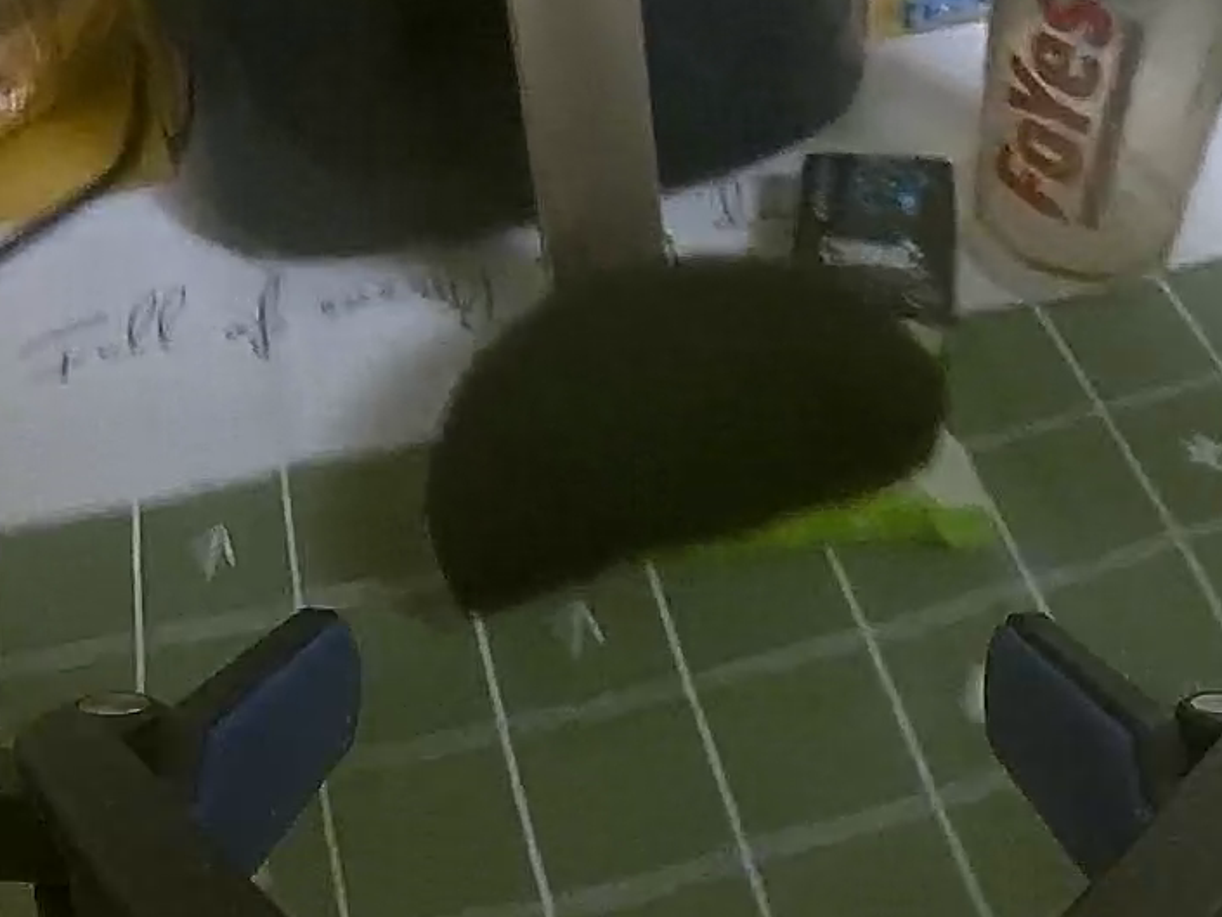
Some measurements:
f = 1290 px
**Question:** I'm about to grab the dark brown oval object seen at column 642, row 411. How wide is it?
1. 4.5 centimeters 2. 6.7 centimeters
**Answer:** 2

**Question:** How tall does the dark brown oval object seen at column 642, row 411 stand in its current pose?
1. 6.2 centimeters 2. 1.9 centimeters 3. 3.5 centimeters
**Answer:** 1

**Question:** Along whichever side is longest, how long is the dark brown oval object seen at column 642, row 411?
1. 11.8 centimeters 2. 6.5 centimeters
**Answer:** 1

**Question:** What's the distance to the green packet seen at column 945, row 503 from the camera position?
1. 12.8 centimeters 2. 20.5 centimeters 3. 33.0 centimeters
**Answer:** 3

